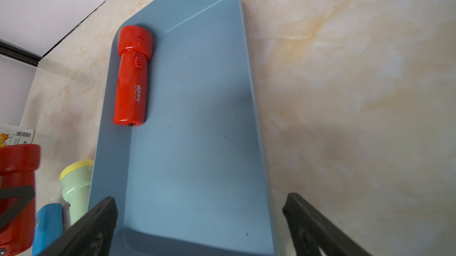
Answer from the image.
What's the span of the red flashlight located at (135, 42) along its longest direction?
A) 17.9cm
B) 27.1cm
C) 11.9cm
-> C) 11.9cm
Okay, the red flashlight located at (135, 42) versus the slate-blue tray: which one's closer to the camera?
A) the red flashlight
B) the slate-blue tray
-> B) the slate-blue tray
